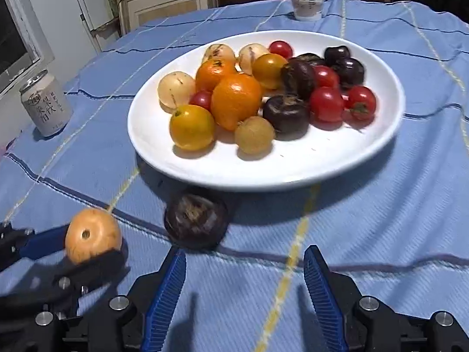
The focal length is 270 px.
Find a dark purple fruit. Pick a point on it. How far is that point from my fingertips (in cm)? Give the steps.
Where the fingertips would meet: at (248, 257), depth ≈ 12.9 cm
Dark purple fruit: at (196, 219), depth ≈ 16.6 cm
Ahead = object depth - fingertip depth = 16.6 - 12.9 = 3.7 cm
Right of the fingertips ≈ -3.2 cm
Down from the fingertips ≈ -1.4 cm
Total distance = √(ahead² + right² + down²) = √(3.7² + (-3.2)² + (-1.4)²) = 5.1 cm
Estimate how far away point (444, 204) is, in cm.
15.6
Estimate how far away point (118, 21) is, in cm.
135.2
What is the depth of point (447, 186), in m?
0.164
